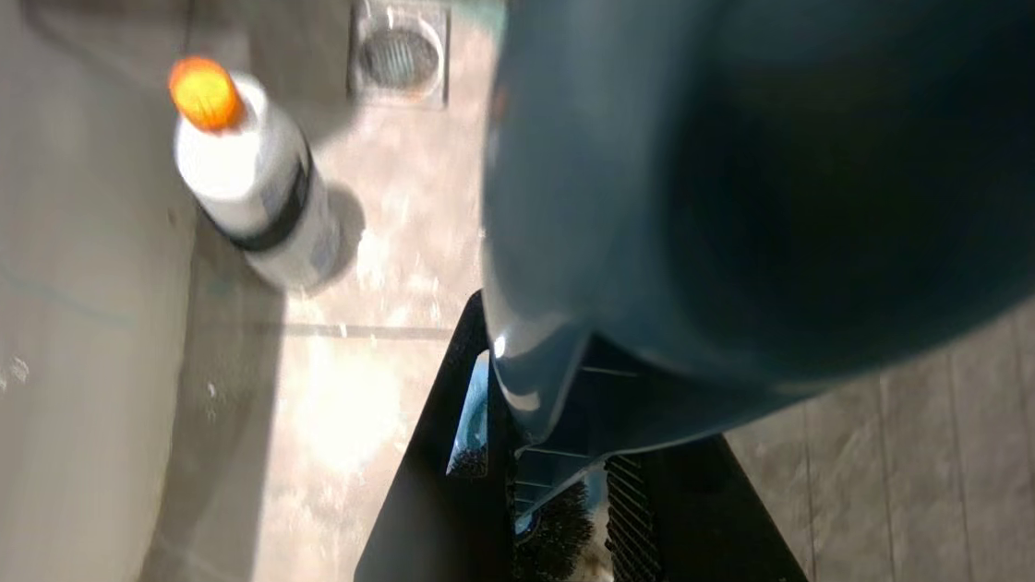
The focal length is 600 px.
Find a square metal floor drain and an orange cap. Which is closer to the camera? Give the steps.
Square metal floor drain: at (399, 52), depth ≈ 60.6 cm
Orange cap: at (202, 89), depth ≈ 29.9 cm
Depths: 29.9 < 60.6
Closer to the camera: orange cap
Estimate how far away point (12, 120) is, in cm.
29.8
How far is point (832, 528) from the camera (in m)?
0.57
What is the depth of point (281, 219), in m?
0.40
